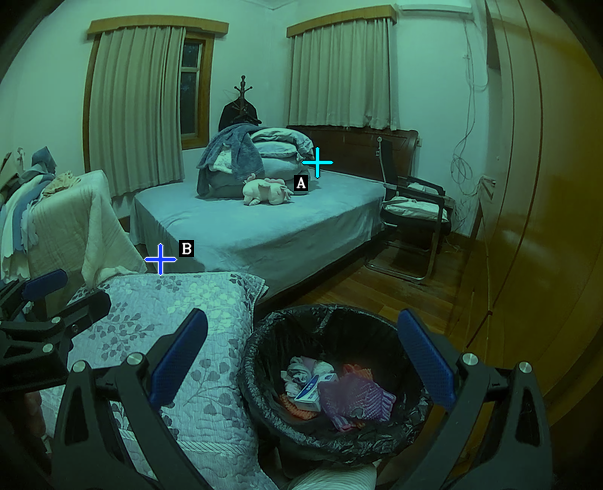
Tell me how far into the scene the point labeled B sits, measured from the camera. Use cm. about 134 centimetres
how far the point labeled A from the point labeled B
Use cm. about 212 centimetres
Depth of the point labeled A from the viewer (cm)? about 273 centimetres
